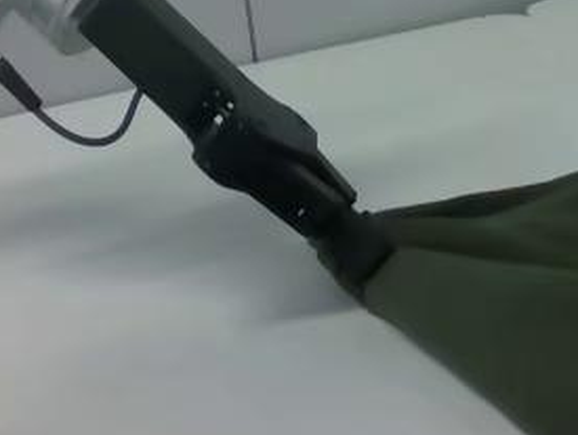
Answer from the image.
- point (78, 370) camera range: 49 cm
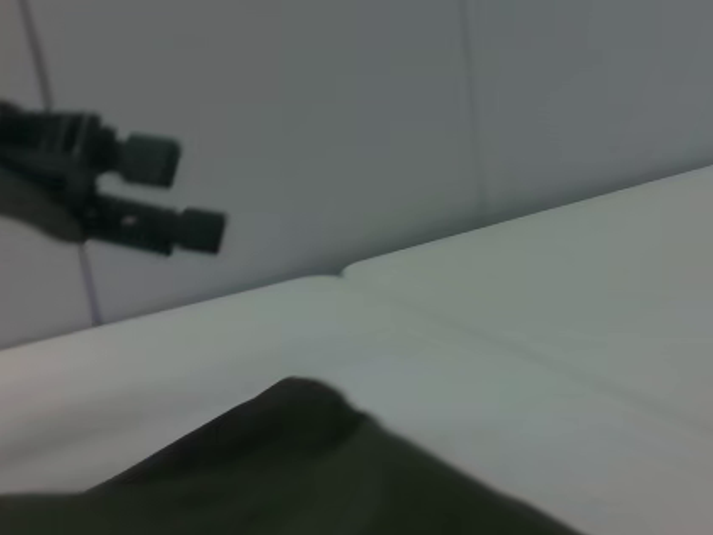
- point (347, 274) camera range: 90 cm
